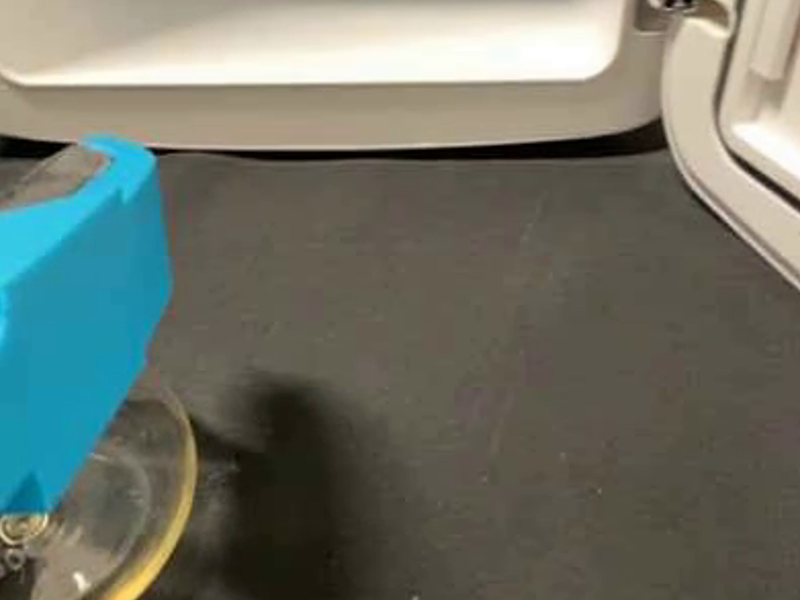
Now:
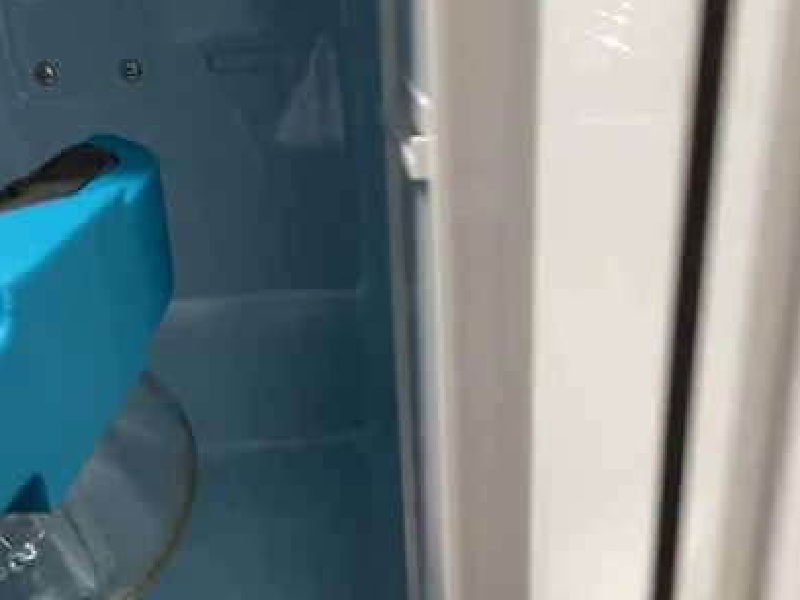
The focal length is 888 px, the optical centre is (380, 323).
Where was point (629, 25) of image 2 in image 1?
out of view
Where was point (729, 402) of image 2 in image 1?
out of view
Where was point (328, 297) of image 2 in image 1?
out of view
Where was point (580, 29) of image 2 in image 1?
out of view
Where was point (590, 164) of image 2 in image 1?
out of view
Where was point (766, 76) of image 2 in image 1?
out of view
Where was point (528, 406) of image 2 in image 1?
out of view
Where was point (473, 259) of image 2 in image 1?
out of view
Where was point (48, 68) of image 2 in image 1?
out of view
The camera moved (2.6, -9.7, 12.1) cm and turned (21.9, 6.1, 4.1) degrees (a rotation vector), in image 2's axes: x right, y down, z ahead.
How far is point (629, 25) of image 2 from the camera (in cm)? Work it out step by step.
Same point in image 1: out of view, so can't triangulate
Depth by eye ≈ 10.9 cm
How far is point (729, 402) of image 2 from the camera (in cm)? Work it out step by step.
Same point in image 1: out of view, so can't triangulate
Depth by eye ≈ 10.7 cm
